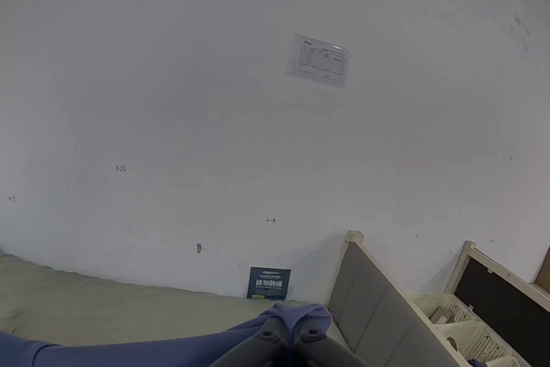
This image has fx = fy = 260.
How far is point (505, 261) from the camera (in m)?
1.52
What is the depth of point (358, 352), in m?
0.76
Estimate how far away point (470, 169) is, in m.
1.16
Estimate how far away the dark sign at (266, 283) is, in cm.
114.4
